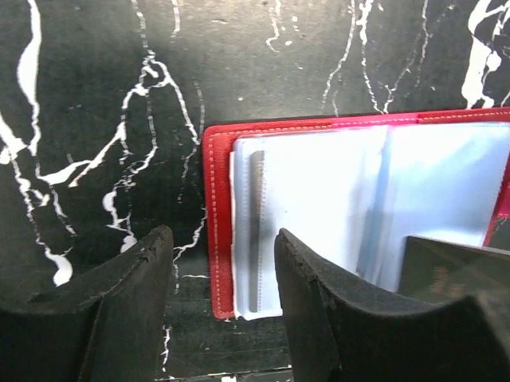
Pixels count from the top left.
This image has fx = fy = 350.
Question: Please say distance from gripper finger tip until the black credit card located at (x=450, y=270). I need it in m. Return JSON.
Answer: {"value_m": 0.092}

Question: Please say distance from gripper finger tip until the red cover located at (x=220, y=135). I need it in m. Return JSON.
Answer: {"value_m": 0.043}

